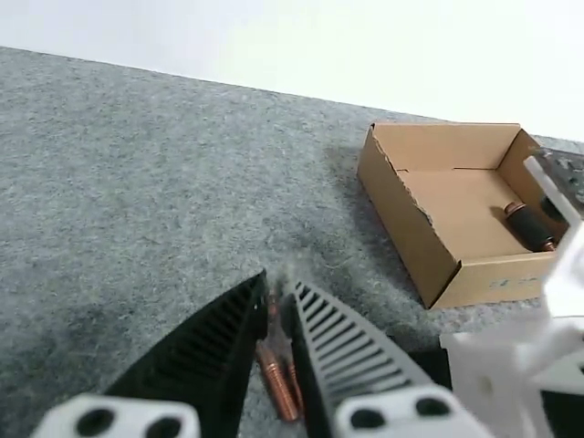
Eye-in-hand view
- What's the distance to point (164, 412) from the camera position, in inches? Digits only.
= 2.9
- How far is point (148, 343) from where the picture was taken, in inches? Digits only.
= 9.3
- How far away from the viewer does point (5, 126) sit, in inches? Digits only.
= 13.9
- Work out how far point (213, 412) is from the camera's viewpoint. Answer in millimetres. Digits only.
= 79
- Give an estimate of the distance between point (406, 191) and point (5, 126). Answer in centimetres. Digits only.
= 33.8
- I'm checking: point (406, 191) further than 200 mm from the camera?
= Yes.
